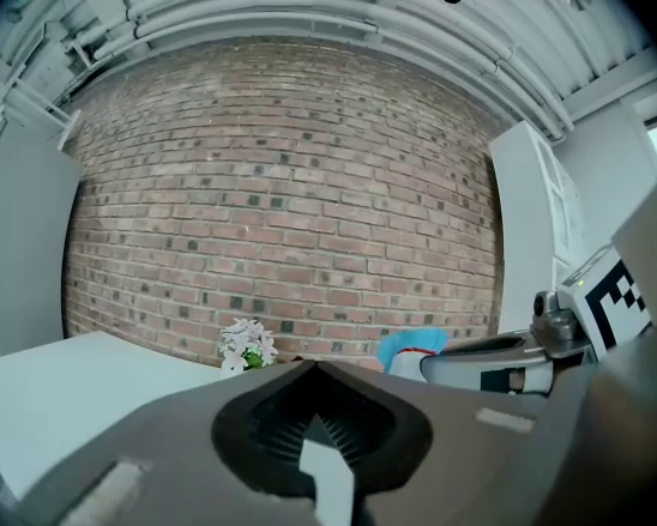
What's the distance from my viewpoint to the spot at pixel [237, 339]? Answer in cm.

Approximately 39.6 cm.

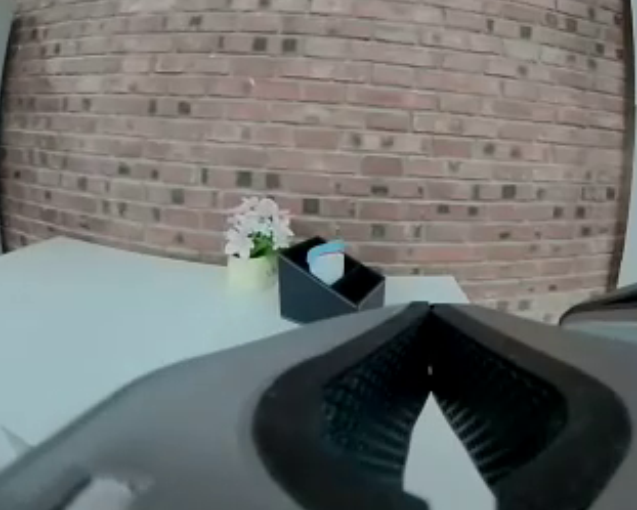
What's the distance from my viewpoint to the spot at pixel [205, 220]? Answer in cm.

Approximately 84.7 cm.

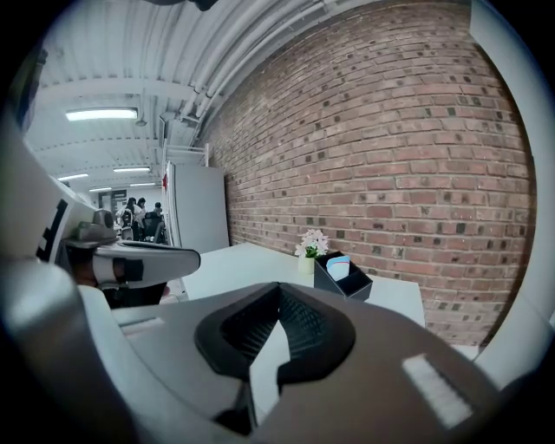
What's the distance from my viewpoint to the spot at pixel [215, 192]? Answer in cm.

Approximately 119.7 cm.

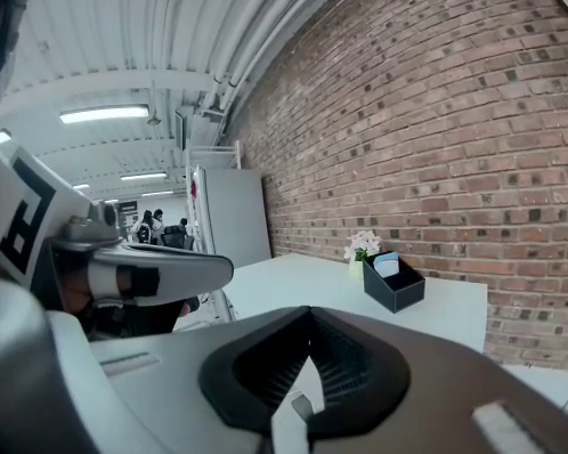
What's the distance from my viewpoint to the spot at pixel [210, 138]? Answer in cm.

Approximately 267.5 cm.

